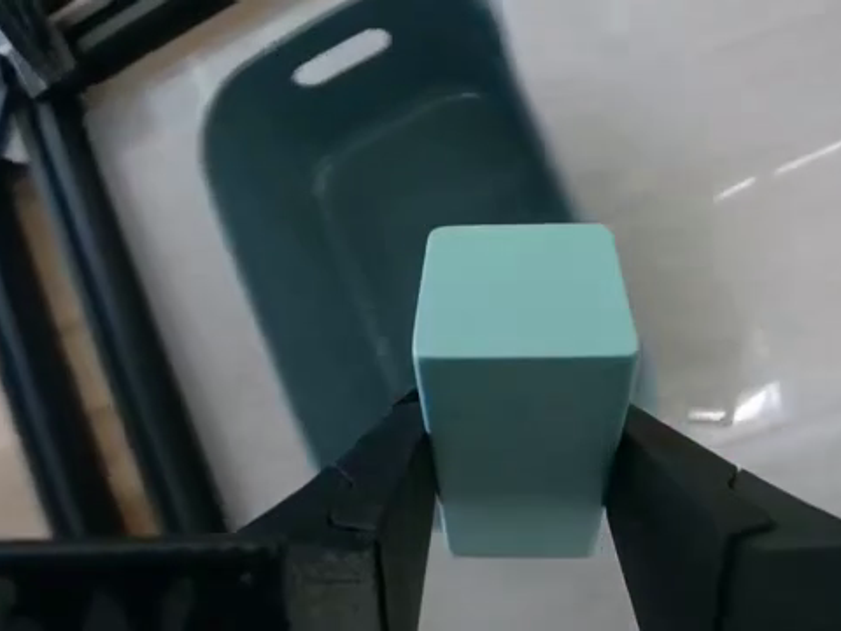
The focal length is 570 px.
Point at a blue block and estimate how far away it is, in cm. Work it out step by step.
Location: (524, 330)
Edges: (421, 390), (631, 390)
Span in pixels = 631 - 421 = 210 px
True span ≈ 2.9 cm
Distance = focal length × true span / span in pixels = 570 × 2.9 / 210 = 7.9 cm
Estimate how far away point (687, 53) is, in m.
0.21
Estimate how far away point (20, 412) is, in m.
0.26
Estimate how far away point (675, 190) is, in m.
0.21
